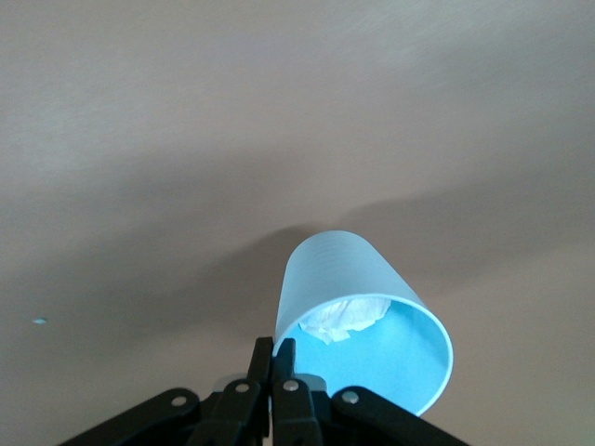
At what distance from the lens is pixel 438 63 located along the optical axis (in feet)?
0.726

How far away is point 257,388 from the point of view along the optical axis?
0.115 meters

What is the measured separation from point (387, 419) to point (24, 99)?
10.61 inches

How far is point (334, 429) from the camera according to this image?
0.107 metres

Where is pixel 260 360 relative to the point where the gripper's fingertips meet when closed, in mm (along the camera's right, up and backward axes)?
(-4, 8, 27)

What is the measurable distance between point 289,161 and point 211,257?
0.297ft

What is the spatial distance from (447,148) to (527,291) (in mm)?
133

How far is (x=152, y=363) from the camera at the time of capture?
29.1 cm

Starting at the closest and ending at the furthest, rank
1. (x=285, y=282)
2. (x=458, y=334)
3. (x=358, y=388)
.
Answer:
(x=358, y=388)
(x=285, y=282)
(x=458, y=334)

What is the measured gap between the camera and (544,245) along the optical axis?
0.859ft

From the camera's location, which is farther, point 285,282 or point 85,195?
point 85,195

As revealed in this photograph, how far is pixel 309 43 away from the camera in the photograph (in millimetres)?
218

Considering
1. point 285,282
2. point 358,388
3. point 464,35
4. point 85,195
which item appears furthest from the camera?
point 85,195

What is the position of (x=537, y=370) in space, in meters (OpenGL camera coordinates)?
(0.200, -0.123, -0.300)

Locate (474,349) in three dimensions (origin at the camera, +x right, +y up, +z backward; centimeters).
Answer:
(14.3, -10.3, -29.3)

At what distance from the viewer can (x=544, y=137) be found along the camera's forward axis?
0.775 ft

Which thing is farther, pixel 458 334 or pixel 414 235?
pixel 458 334

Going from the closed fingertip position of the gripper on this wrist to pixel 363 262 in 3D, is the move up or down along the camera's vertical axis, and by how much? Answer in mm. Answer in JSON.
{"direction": "up", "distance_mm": 41}

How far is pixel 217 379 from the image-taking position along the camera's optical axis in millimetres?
297

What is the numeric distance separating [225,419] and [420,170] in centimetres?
20.1

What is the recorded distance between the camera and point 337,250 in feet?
0.638

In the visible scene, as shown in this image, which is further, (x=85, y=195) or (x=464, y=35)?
(x=85, y=195)

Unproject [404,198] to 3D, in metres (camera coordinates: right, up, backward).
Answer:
(0.073, 0.018, -0.250)

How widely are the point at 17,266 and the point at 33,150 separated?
90 mm

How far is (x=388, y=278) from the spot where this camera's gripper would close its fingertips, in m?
0.062

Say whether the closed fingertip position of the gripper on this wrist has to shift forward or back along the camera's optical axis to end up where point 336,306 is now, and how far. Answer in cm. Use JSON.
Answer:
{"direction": "forward", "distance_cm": 3.7}

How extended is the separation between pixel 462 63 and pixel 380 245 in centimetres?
12.9
